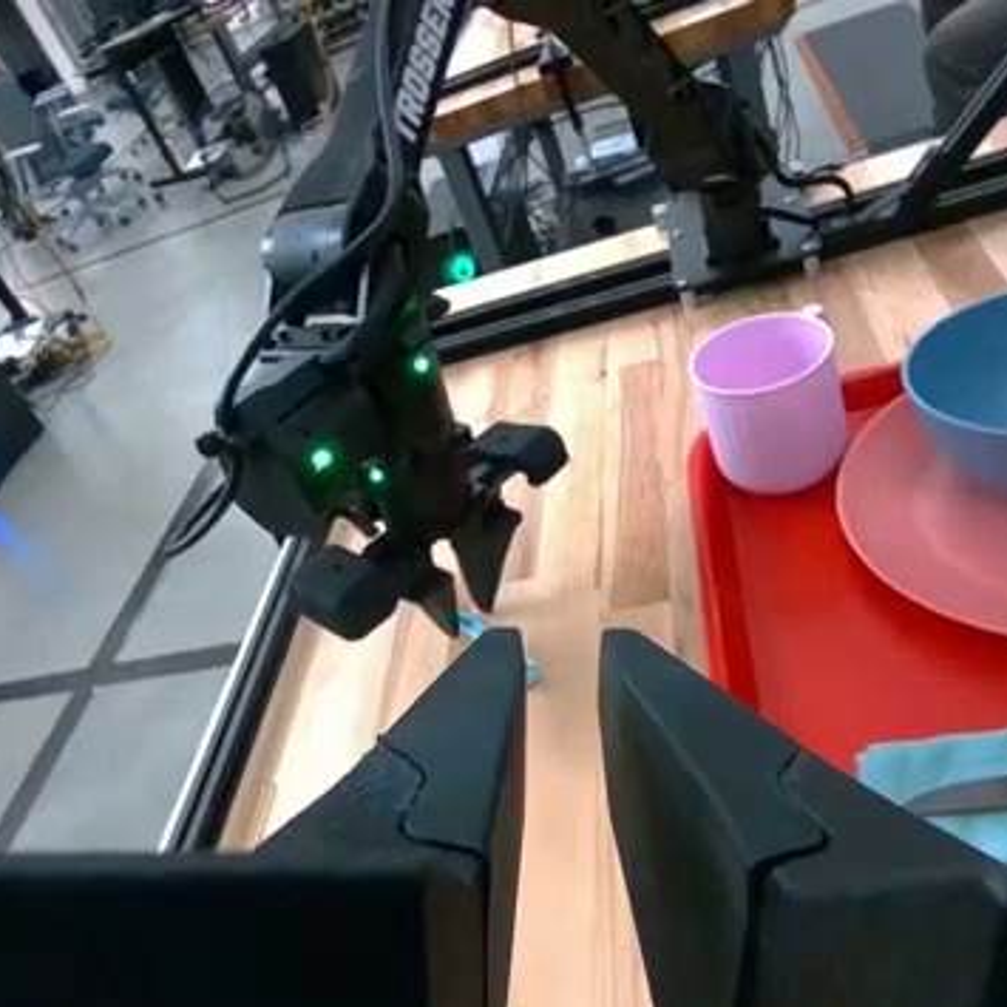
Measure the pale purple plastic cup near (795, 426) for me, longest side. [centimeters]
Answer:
Around 11.4 cm
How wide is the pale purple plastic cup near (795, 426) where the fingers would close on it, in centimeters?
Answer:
Around 8.0 cm
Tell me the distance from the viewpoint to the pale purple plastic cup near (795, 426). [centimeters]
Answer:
Around 55.2 cm
